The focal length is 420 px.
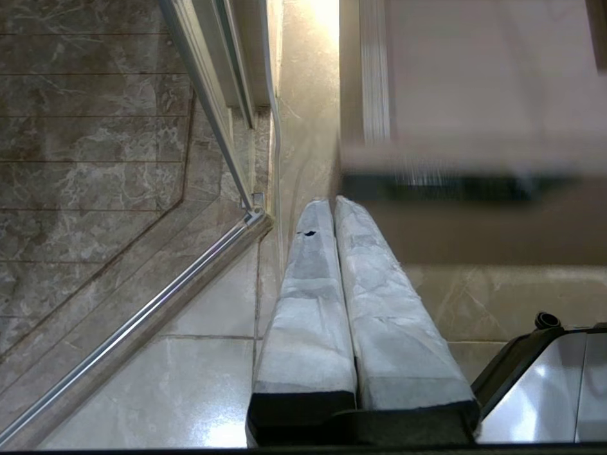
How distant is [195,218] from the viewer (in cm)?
54.0

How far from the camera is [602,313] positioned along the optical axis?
0.53 metres

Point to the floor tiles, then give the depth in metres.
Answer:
(204,355), 0.519 metres

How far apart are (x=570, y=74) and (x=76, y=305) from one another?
1.919 feet

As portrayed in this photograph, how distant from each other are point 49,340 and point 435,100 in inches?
20.11

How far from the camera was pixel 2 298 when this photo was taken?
0.51 meters

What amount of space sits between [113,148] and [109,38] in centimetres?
18.3

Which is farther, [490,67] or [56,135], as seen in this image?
[56,135]

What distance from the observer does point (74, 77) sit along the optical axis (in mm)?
600

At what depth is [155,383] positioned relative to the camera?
0.51 metres

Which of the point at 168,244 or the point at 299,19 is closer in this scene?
the point at 168,244

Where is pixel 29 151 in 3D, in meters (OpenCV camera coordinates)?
(-0.379, -0.104, 0.566)

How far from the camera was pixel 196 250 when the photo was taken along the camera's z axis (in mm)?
524

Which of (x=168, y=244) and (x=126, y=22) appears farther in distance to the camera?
(x=126, y=22)

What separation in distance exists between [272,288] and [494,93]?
336 mm

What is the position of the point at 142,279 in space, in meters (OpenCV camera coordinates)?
(-0.201, 0.065, 0.512)

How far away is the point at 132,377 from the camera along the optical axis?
51.0 centimetres

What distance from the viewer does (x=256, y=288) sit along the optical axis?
54.5 cm
